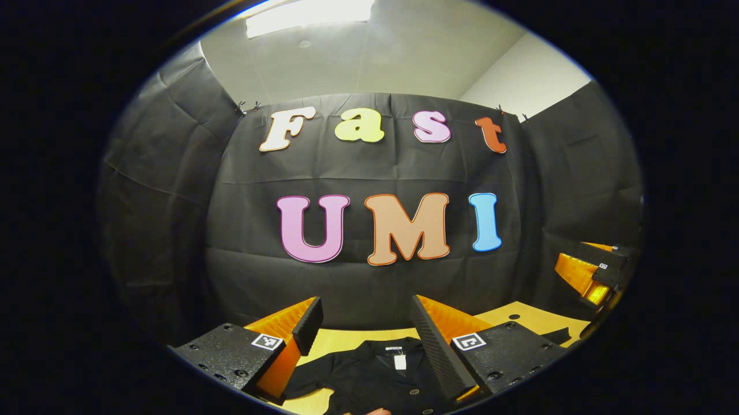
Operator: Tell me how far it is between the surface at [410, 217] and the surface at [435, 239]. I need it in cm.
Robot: about 13.3 centimetres
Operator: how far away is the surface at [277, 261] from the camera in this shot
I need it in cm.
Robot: about 61.0 centimetres
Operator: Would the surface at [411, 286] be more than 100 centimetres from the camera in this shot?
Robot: nope
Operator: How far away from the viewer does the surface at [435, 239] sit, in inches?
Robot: about 24.7 inches
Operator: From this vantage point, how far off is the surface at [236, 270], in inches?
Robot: about 23.1 inches
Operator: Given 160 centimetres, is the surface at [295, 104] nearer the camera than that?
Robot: yep
